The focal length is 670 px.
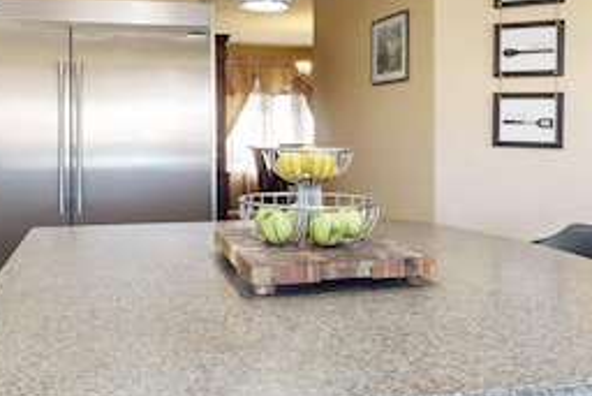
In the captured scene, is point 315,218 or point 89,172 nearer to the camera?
point 315,218

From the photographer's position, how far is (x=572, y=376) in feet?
3.11

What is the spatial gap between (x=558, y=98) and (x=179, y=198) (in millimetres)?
2084

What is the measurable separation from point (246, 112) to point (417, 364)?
751 cm

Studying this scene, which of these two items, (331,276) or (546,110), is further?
(546,110)

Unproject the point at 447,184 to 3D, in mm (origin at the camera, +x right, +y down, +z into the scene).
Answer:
(693, -74, 3095)

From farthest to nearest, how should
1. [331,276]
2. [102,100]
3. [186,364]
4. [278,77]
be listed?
[278,77]
[102,100]
[331,276]
[186,364]

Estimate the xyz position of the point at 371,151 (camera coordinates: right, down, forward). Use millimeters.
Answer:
(430, -277, 3847)

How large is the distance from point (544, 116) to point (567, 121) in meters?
0.10

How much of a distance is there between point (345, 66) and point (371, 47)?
0.47 m

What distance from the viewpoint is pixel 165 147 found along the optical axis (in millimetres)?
3804

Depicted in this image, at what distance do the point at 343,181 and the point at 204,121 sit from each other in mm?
1059

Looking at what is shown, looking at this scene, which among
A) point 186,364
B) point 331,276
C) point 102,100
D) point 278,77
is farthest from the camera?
point 278,77

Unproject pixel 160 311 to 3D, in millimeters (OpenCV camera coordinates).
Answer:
(-247, 201, 1261)

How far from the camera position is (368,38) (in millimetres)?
3839

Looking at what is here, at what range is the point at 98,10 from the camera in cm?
367

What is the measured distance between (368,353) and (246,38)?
7.39 meters

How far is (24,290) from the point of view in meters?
1.42

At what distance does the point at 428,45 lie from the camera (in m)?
3.09

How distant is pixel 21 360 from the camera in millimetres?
1012

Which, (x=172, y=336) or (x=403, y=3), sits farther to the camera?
(x=403, y=3)

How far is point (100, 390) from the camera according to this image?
90 centimetres

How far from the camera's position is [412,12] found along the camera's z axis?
3245mm
